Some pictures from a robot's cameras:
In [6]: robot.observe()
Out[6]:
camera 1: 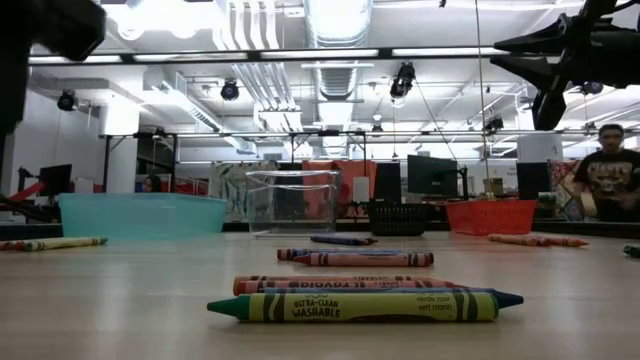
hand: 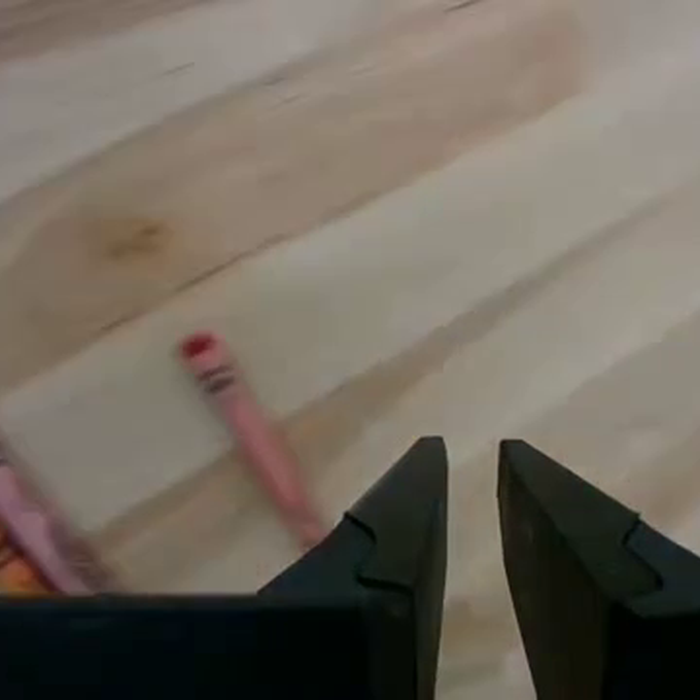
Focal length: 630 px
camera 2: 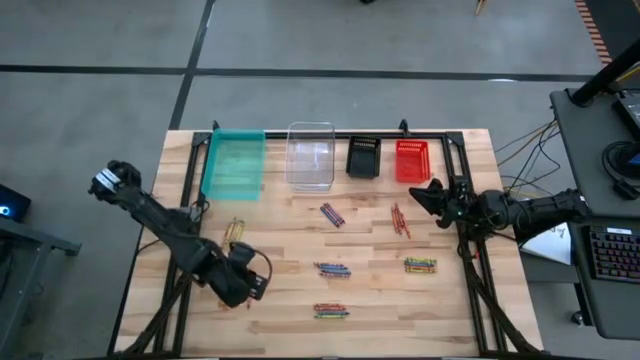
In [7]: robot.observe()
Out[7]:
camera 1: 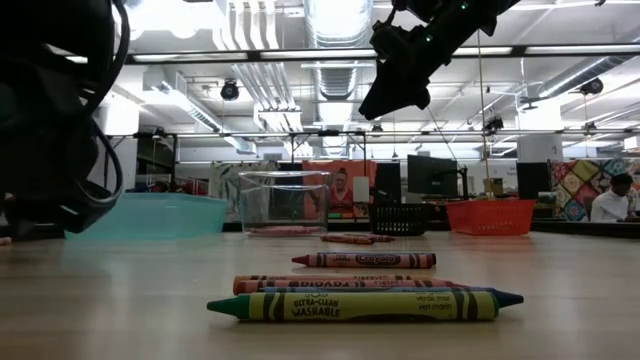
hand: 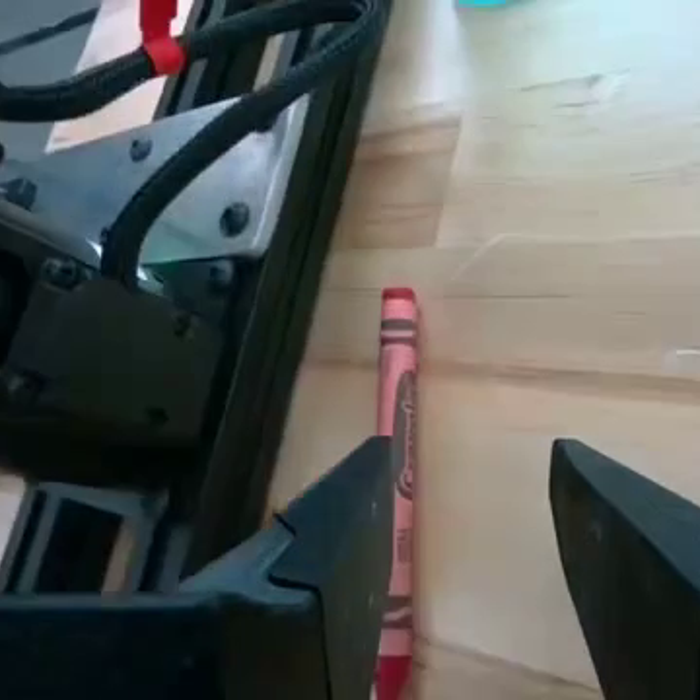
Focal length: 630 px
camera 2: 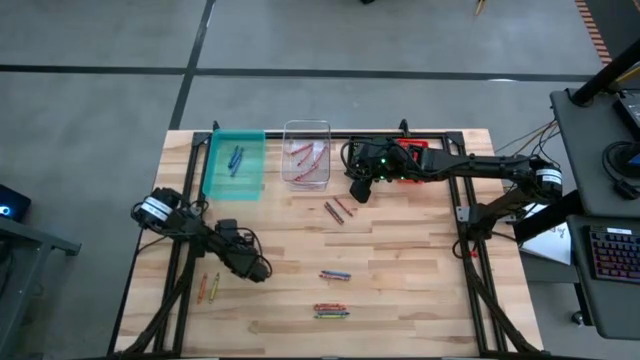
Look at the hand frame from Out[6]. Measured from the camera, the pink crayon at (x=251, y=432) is 18.2cm away.
